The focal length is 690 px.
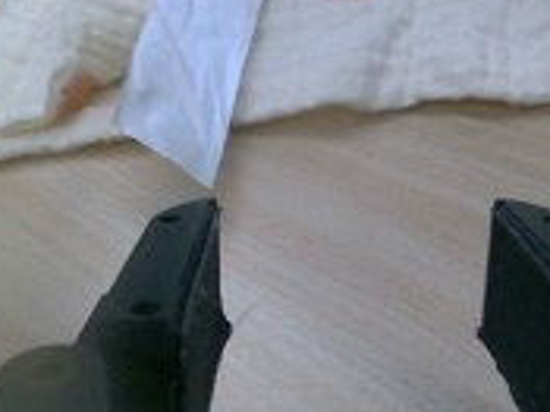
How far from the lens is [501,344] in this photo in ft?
0.308

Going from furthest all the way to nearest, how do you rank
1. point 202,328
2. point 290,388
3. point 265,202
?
1. point 265,202
2. point 290,388
3. point 202,328

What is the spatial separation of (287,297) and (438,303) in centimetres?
3.3

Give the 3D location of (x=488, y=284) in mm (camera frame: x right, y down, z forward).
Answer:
(31, 11, 97)

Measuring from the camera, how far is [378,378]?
0.136 m

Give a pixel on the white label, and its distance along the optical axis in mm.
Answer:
(199, 55), 185 mm

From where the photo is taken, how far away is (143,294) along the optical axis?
0.246 ft

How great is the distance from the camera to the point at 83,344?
0.071 m

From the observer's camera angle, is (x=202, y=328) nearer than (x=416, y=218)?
Yes

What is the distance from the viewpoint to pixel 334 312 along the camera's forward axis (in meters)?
0.147

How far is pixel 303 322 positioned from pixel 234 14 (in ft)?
0.317

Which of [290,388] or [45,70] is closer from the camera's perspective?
[290,388]

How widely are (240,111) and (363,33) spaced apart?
45mm

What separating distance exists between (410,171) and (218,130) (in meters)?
0.049

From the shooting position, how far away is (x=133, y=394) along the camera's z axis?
0.071 metres

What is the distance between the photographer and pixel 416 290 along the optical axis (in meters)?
0.146

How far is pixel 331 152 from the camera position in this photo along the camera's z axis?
175 mm

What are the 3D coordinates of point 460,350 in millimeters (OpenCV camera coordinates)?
(37, 29, 136)
